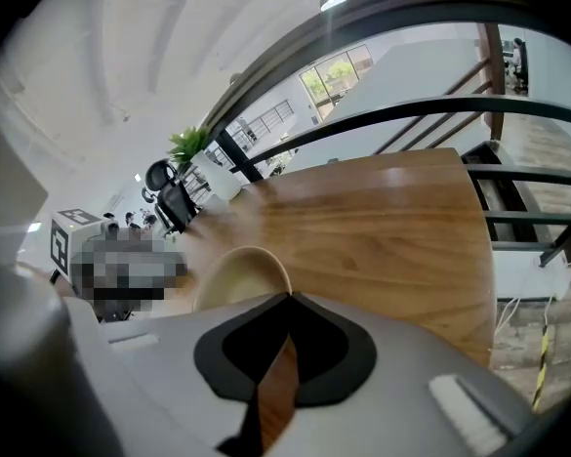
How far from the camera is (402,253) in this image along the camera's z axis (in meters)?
0.13

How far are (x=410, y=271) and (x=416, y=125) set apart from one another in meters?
1.89

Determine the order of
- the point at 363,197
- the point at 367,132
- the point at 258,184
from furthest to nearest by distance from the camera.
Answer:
the point at 367,132 → the point at 258,184 → the point at 363,197

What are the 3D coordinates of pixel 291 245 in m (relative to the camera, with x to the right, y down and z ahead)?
(0.009, 0.027, 0.231)

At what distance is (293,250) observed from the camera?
222 millimetres

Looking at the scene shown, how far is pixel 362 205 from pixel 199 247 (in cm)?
46.9

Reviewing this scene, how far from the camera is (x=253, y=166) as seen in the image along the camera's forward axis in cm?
62.3

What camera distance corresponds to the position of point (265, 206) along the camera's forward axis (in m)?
0.35

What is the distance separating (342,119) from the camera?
294 mm

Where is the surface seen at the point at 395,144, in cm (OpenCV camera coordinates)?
(127.5, -97.2, 130.9)

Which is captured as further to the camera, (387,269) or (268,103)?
(268,103)

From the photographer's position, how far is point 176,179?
2.899ft

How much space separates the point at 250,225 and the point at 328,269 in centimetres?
22.2

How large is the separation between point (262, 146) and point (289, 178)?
6693mm

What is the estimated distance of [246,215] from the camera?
384 mm

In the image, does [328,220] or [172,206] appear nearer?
[328,220]

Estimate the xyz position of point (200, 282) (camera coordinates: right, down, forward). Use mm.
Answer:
(-201, 129, 316)

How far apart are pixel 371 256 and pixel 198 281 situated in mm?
365

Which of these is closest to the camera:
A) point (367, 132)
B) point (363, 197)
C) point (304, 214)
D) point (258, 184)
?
point (363, 197)

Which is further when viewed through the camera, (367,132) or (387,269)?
(367,132)

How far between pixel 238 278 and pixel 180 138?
0.51 metres

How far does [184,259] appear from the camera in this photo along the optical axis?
46.3 centimetres

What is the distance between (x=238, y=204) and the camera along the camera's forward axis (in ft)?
1.52
